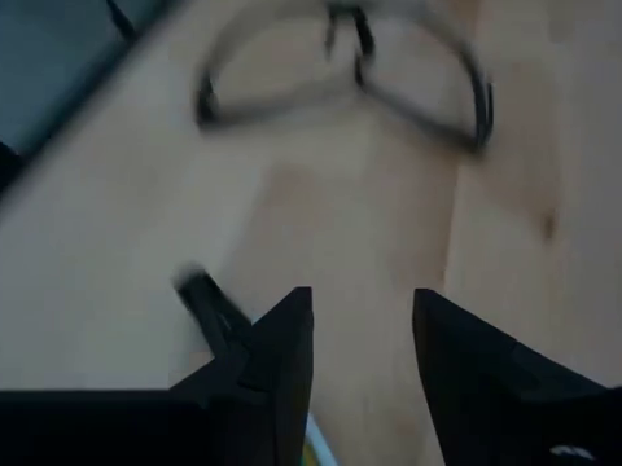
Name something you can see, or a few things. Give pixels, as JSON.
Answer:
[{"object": "black glasses", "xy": [340, 78]}]

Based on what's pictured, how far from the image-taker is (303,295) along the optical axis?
9.9 cm

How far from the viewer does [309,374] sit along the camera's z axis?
93 millimetres

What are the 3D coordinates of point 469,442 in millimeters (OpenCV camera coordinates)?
(27, 36, 71)

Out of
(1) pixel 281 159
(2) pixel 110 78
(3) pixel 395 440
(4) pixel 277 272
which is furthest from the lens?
(2) pixel 110 78

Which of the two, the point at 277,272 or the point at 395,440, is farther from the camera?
the point at 277,272

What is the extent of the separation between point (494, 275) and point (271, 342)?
0.113 m

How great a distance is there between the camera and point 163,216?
0.187 m

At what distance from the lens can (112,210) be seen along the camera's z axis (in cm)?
19.2

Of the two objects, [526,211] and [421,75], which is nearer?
[526,211]

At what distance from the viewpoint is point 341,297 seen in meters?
0.158

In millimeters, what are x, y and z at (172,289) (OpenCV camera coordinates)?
(-54, 22, 166)

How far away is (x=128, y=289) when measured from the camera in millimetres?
168

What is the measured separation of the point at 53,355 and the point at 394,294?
12.8 centimetres

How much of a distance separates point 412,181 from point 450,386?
4.79 inches

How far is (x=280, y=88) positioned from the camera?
0.743 feet

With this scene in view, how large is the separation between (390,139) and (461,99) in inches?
1.82

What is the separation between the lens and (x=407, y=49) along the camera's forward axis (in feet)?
0.793
